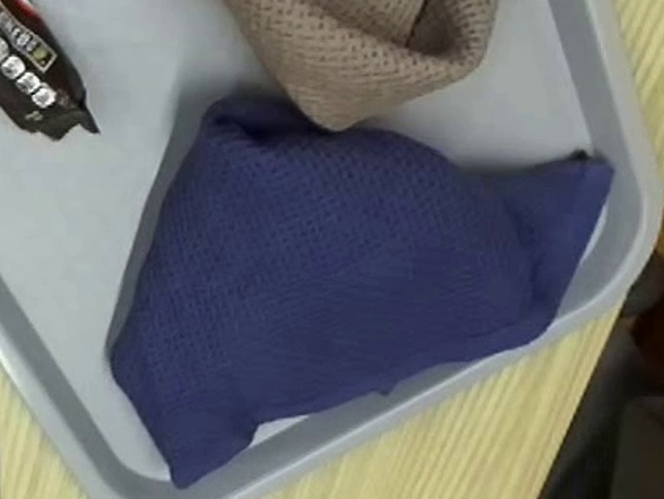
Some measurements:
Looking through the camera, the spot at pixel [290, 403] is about 55 cm away.
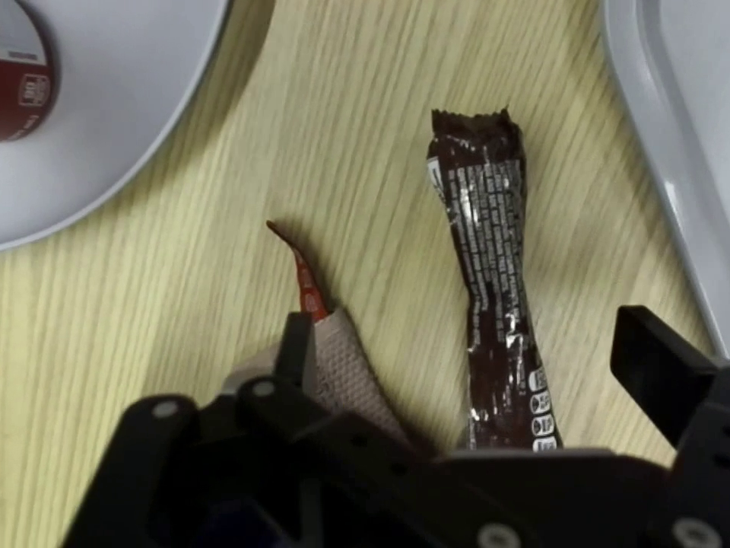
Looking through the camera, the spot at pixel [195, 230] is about 22 cm away.
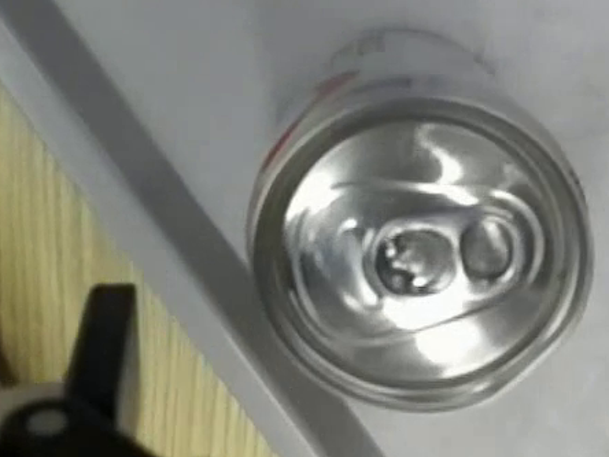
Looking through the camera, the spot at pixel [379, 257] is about 16 cm away.
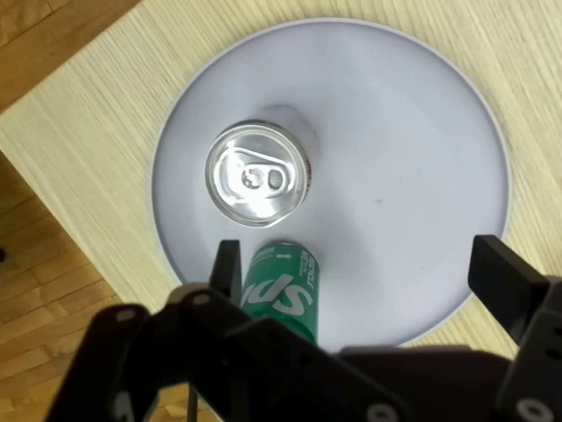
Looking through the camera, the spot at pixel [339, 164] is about 32 cm away.
